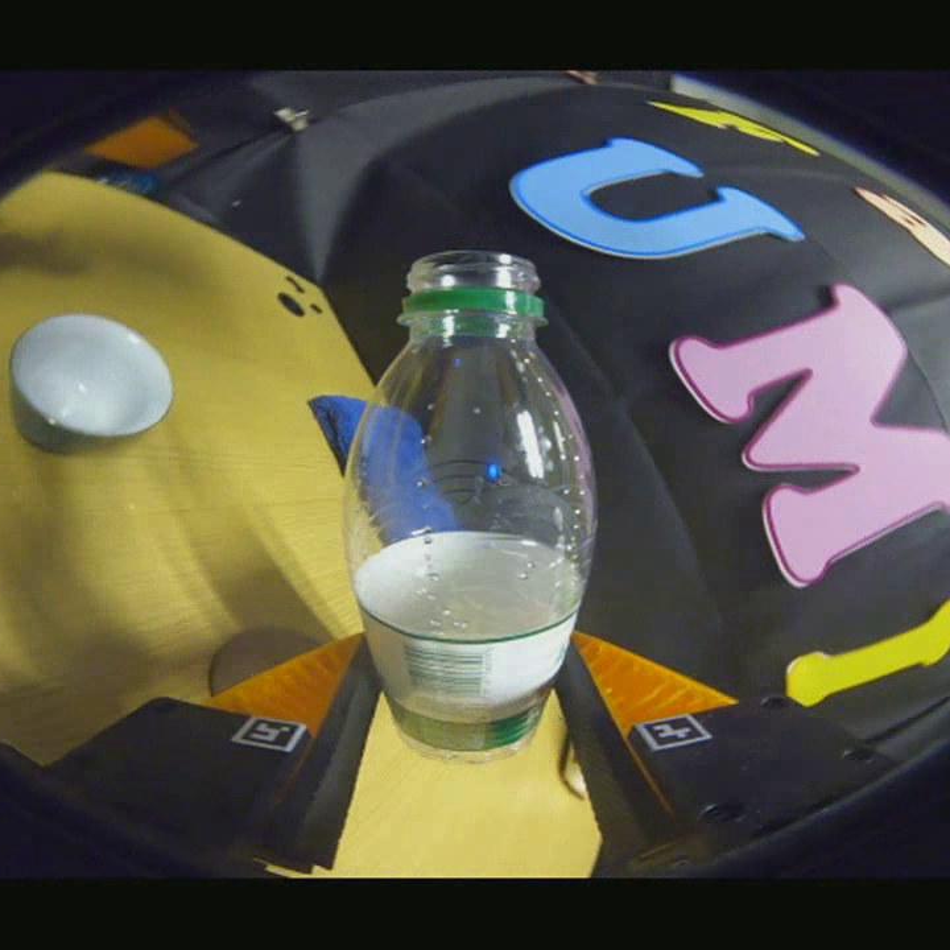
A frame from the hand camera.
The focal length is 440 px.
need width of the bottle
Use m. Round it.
0.06 m

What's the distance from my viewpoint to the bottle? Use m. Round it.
0.09 m

